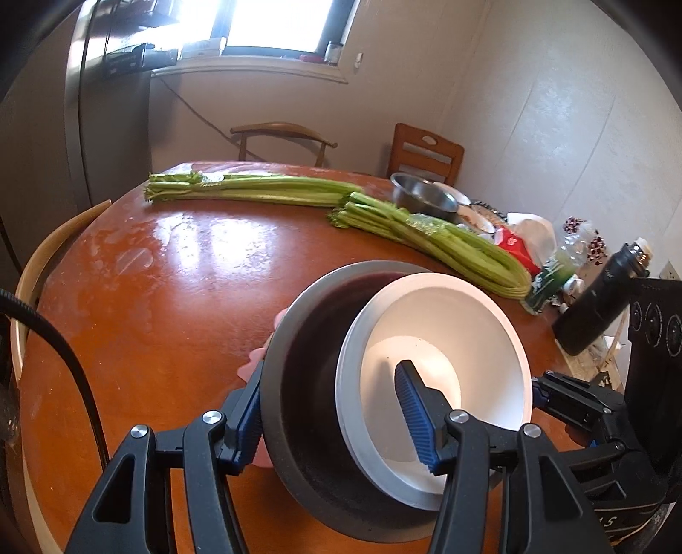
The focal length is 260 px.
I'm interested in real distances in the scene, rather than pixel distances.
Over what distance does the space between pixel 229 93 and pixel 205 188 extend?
87.1 cm

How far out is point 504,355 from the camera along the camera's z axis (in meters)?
0.119

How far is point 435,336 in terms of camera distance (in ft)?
0.466

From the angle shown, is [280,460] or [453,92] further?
[453,92]

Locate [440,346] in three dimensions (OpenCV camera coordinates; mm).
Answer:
(60, 29, 144)

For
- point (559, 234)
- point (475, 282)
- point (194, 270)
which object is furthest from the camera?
point (559, 234)

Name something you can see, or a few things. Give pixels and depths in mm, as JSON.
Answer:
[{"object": "grey metal bowl", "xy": [307, 384], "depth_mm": 110}, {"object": "table", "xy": [171, 298], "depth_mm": 257}, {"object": "white bowl", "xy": [448, 341], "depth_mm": 141}]

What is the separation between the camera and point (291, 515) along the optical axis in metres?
0.154

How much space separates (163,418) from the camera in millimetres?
174

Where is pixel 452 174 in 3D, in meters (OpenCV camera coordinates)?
(0.589, -0.640, 1.154)

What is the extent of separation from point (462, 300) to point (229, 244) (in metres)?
0.317

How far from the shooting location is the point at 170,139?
0.864 m

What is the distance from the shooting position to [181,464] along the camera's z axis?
0.061 metres

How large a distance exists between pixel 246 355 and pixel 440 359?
18.3cm

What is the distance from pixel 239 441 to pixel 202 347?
19.6cm

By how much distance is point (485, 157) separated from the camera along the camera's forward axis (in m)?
0.980

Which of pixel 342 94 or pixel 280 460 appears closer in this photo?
pixel 280 460

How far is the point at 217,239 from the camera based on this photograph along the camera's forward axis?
34.3 cm
